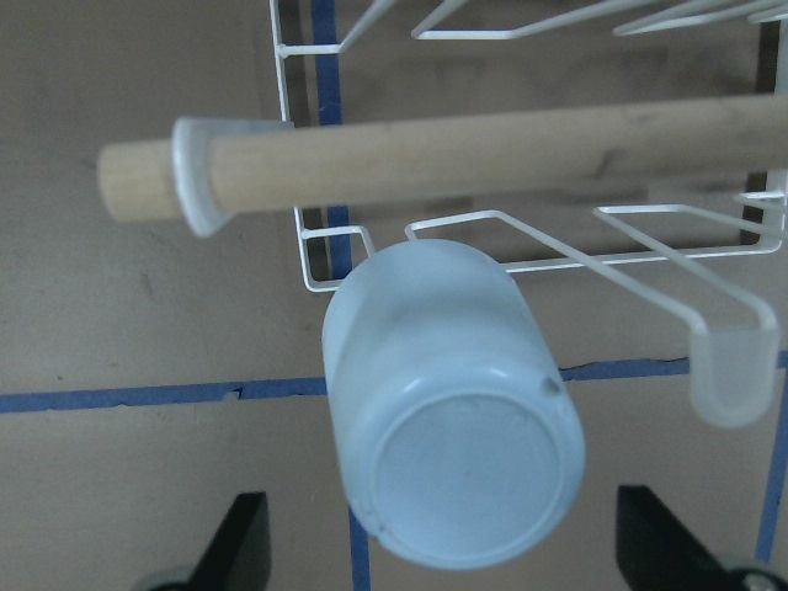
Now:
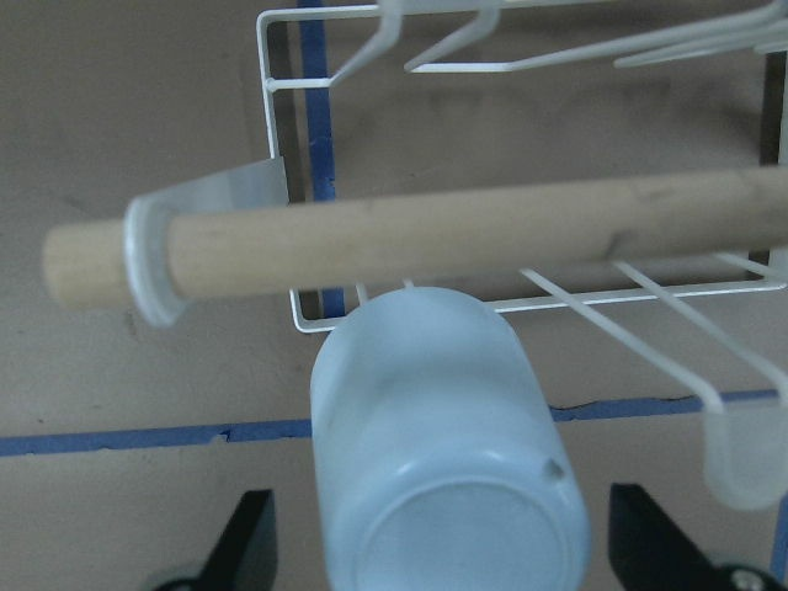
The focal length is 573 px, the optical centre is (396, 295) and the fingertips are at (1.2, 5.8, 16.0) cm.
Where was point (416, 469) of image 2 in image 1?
[425, 383]
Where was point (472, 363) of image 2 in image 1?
[476, 299]
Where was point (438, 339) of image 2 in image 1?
[445, 279]
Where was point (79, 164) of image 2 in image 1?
[98, 128]
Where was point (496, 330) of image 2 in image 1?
[498, 275]
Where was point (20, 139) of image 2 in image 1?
[41, 105]
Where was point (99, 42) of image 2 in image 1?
[117, 10]
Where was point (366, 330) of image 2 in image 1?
[376, 274]
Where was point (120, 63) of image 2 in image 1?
[138, 30]
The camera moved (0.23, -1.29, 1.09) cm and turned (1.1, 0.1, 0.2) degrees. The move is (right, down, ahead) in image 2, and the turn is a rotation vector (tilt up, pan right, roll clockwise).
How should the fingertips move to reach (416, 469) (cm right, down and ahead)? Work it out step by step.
Same point in image 1: (425, 383)
Lens distortion: small
With the camera's turn undone = (425, 383) rotated by (-1.1, -0.1, -0.2) degrees = (424, 394)
Disparity in y = 394 - 469 = -75 px
Pixels from centre = 394 - 295 = 99 px
Depth = (focal length * move down - pixels from centre * move ahead) / disparity = (573 * (-1.29) - 99 * 1.09) / (-75) = (-739.17 - 107.91) / (-75) = -847.08 / (-75) = 11.3 cm
Right of the camera = (x - centre x) * depth / focal length = (416 - 396) * 11.3 / 573 = 0.4 cm
Down from the camera = (y - centre y) * depth / focal length = (469 - 295) * 11.3 / 573 = 3.4 cm
Offset = (right, down, depth) - fingertips = (0.4, 3.4, 11.3) - (1.2, 5.8, 16.0) = (-0.8, -2.4, -4.7) cm
Is that point where the fingertips would close? no
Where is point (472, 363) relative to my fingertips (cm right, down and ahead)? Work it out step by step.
Same point in image 1: (476, 299)
Lens distortion: small
With the camera's turn undone = (476, 299) rotated by (-1.1, -0.1, -0.2) degrees = (475, 310)
Disparity in y = 310 - 363 = -53 px
Pixels from centre = 310 - 295 = 15 px
Depth = (focal length * move down - pixels from centre * move ahead) / disparity = (573 * (-1.29) - 15 * 1.09) / (-53) = (-739.17 - 16.35) / (-53) = -755.52 / (-53) = 14.3 cm
Right of the camera = (x - centre x) * depth / focal length = (472 - 396) * 14.3 / 573 = 1.9 cm
Down from the camera = (y - centre y) * depth / focal length = (363 - 295) * 14.3 / 573 = 1.7 cm
Offset = (right, down, depth) - fingertips = (1.9, 1.7, 14.3) - (1.2, 5.8, 16.0) = (0.7, -4.1, -1.7) cm
Is that point where the fingertips would close? no
